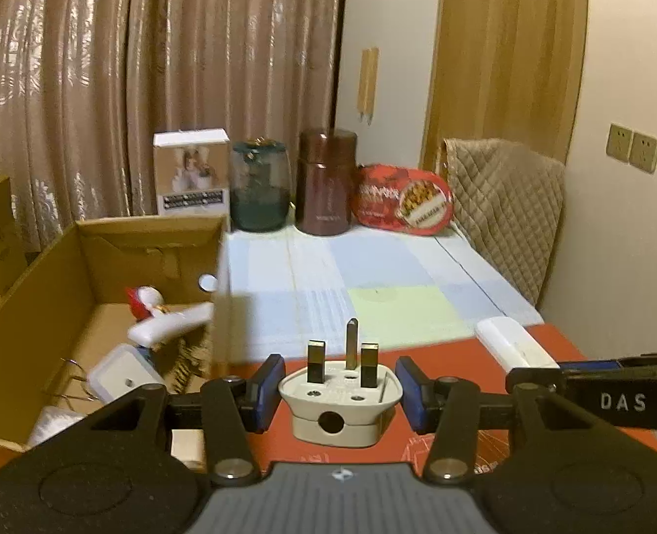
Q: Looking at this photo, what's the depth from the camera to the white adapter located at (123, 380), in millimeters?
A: 297mm
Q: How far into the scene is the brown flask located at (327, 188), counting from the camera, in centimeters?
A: 66.6cm
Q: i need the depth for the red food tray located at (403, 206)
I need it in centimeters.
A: 72.4cm
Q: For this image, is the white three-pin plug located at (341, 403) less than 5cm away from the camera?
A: no
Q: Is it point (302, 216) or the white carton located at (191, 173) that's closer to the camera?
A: the white carton located at (191, 173)
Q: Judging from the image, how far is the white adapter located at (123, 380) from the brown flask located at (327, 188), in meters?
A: 0.486m
